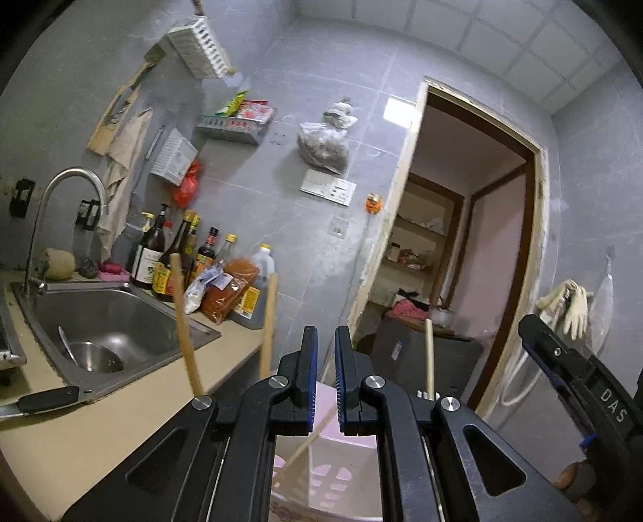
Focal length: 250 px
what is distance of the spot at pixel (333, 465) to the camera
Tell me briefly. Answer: 14.4 centimeters or so.
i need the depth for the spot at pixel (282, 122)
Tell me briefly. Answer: About 80.7 centimeters.
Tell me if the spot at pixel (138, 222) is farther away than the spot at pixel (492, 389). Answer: No.
